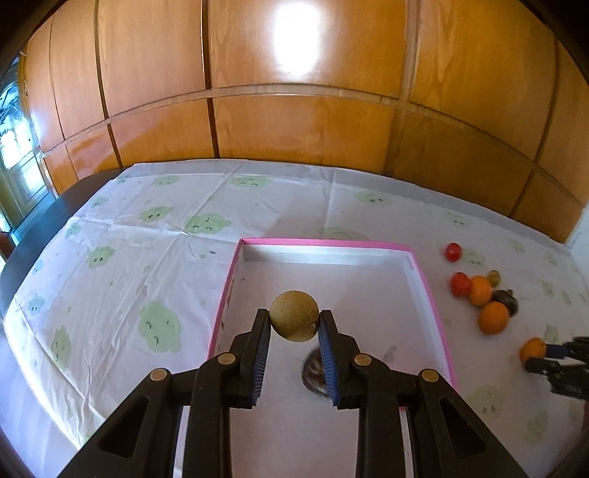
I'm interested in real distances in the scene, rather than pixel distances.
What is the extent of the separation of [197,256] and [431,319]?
258mm

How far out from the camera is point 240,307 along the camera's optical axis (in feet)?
0.66

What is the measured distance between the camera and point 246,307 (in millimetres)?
203

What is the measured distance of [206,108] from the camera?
0.38m

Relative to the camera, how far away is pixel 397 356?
6.68 inches

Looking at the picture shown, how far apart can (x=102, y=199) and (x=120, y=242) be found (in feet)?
0.74

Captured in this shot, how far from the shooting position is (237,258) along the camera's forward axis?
0.705 ft

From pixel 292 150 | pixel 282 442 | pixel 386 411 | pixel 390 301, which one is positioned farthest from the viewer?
pixel 292 150

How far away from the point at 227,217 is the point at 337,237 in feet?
0.49

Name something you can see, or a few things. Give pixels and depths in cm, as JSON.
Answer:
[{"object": "dark wrinkled fruit", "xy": [313, 371], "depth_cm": 14.3}, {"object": "small tan round fruit", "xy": [293, 315], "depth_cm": 10.3}, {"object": "pink-rimmed tray", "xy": [429, 294], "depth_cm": 18.3}]

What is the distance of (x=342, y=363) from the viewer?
2.84 inches

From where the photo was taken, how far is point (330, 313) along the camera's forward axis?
0.11 metres

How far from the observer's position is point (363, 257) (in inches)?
9.25

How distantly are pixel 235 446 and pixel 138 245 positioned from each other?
0.901 ft

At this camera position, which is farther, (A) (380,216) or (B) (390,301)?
(A) (380,216)

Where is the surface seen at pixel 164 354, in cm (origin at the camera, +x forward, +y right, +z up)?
(16.8, -11.7, -9.0)

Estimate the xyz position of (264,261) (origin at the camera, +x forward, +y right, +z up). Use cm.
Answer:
(24.1, -3.0, -0.6)

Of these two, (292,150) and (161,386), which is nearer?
(161,386)
